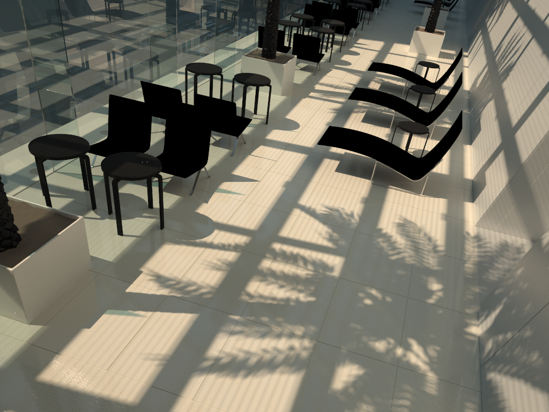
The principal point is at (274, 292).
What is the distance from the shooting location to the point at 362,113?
33.5 ft

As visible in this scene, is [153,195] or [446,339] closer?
[446,339]

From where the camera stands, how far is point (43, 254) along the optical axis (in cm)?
431

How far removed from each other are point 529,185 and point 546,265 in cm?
250

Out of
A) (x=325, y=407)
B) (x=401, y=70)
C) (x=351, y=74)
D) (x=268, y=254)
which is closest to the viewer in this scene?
(x=325, y=407)

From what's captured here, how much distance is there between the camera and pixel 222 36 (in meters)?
10.3

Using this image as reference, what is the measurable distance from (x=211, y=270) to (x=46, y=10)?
11.4 ft

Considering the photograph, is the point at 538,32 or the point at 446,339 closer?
the point at 446,339

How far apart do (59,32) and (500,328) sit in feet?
19.2

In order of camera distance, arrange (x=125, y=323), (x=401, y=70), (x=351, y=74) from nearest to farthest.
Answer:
(x=125, y=323) < (x=401, y=70) < (x=351, y=74)

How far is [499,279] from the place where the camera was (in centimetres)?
592

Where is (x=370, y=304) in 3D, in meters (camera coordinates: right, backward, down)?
(1.07, -5.23, 0.13)

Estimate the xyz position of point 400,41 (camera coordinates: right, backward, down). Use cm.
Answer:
(456, -1687, -907)

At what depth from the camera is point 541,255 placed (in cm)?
455

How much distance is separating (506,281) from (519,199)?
6.86 ft

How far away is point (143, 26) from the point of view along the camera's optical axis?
304 inches

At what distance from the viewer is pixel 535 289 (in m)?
4.36

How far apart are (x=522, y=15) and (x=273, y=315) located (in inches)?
409

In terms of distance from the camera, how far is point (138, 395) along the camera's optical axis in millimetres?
3946

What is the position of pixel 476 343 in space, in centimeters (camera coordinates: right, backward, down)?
(214, -494, 53)

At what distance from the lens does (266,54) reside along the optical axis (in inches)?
411

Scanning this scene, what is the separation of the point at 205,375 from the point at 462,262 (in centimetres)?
380
